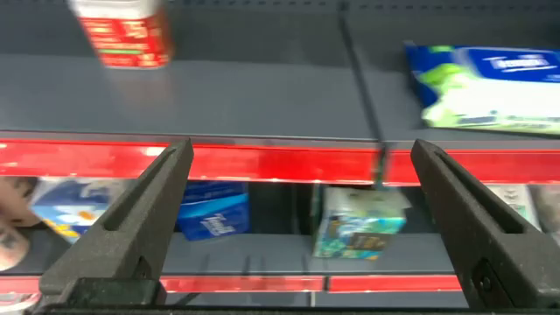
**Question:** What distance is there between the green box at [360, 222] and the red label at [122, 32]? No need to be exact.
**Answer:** They're about 16 inches apart.

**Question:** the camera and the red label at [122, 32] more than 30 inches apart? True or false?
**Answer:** False

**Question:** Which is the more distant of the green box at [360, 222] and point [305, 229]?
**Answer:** I think point [305, 229].

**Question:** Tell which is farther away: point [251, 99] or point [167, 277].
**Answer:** Point [167, 277] is the farther one.

